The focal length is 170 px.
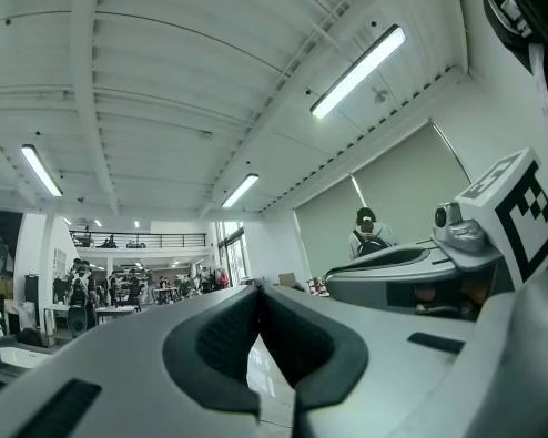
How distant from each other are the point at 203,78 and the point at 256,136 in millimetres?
1004

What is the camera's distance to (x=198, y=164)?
2.539 m

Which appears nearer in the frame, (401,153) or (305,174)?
(401,153)

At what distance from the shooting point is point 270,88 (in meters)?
1.602

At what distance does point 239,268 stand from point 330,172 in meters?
4.196

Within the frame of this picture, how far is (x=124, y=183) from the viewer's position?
2.345 meters

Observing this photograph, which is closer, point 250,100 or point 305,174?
point 250,100

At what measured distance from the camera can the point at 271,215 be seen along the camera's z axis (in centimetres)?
510.4

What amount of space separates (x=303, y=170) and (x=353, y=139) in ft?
4.011

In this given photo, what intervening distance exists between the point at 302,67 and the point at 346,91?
0.536 metres

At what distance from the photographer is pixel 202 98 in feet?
4.866

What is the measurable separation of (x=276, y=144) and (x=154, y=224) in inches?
201.81

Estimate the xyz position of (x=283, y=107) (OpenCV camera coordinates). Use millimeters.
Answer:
(133, -1308, 1717)

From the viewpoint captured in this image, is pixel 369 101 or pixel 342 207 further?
pixel 342 207

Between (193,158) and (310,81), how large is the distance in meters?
2.002

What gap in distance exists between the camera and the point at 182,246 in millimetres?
5406

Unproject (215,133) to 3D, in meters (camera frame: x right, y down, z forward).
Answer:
(-0.790, -1.174, 2.033)

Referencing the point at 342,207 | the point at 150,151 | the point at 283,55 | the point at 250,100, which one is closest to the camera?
the point at 283,55

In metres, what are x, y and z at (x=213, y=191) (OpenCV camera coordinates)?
(-1.265, -0.575, 3.323)

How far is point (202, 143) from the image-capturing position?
213.3 centimetres

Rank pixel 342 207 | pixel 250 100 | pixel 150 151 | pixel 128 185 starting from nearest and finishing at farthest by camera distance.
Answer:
pixel 250 100, pixel 150 151, pixel 128 185, pixel 342 207

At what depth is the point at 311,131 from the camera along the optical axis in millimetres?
2471

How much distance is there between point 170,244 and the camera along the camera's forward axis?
5.188 m
